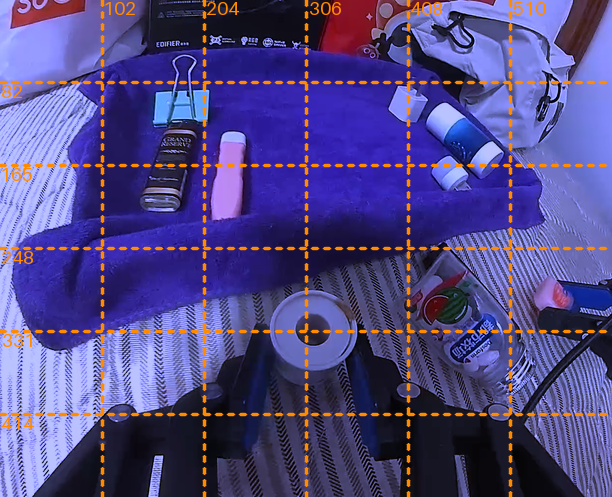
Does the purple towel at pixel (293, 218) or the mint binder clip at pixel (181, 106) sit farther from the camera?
the mint binder clip
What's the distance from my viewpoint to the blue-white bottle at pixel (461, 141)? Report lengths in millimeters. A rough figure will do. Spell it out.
two hundred thirty-eight millimetres
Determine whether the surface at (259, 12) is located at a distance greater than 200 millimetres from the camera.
yep
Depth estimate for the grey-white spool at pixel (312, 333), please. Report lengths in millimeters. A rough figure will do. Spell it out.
one hundred seven millimetres
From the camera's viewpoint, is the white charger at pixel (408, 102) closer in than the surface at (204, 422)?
nope
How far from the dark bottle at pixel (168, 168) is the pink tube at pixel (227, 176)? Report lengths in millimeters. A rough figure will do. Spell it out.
thirty-six millimetres
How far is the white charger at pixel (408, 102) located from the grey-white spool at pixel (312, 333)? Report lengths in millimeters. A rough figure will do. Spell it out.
two hundred forty-six millimetres
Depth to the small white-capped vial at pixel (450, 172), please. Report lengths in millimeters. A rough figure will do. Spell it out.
two hundred four millimetres
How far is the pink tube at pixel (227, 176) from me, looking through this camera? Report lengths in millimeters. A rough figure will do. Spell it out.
one hundred sixty-one millimetres
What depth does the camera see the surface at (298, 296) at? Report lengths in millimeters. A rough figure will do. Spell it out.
one hundred eight millimetres
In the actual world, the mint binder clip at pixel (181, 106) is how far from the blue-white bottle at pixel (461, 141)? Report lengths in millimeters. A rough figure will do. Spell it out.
two hundred thirty-five millimetres
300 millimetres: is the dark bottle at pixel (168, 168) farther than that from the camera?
nope
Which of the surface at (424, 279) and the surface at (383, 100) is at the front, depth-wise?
the surface at (424, 279)
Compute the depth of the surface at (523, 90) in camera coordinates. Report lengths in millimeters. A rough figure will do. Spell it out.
two hundred fifty-three millimetres
